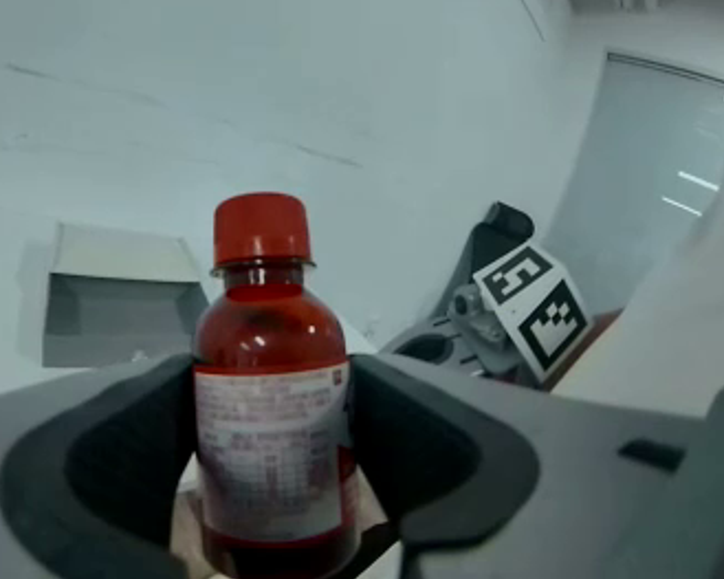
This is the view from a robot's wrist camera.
the spot at x=293, y=373 distance from lens: 0.10 m
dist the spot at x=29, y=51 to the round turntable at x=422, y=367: Not in this picture
pixel of the bottle: x=273, y=397
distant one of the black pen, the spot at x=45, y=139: Not in frame
depth reading for the spot at x=406, y=203: 1.35 m
